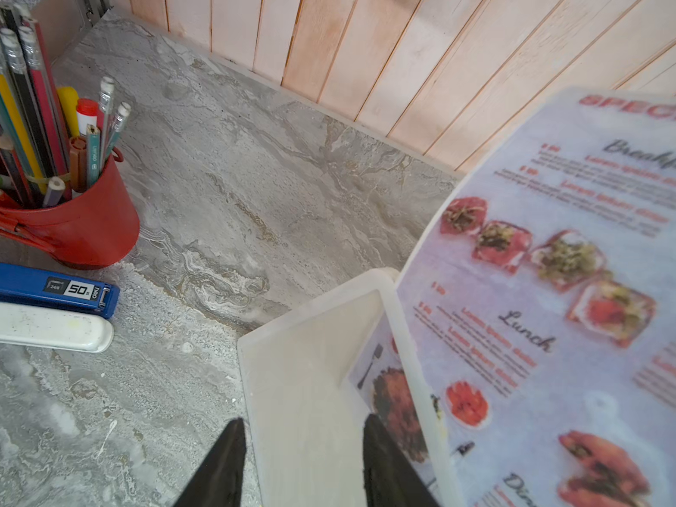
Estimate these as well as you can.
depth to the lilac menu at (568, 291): 11 cm.
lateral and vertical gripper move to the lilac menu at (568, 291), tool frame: 10 cm right / 3 cm up.
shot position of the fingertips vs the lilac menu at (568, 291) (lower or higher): Lower.
